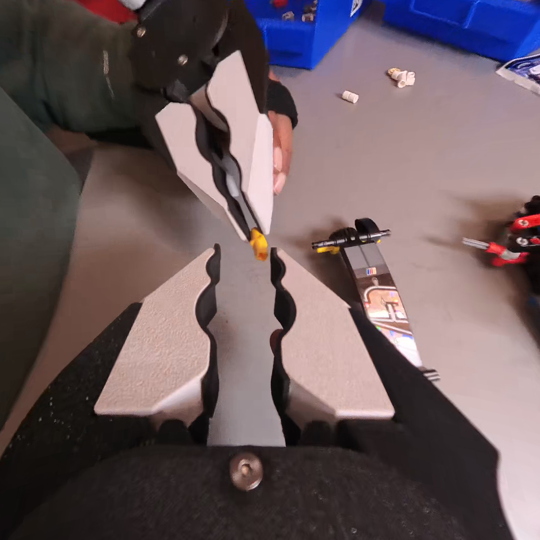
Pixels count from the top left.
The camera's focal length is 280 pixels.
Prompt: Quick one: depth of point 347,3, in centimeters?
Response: 36.8 centimeters

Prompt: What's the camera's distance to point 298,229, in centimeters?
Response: 23.9 centimeters

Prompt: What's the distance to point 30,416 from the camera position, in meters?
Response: 0.056 meters

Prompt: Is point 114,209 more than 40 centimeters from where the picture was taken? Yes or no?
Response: no

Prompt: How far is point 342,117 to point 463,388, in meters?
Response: 0.276 meters

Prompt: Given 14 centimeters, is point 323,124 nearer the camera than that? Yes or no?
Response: no

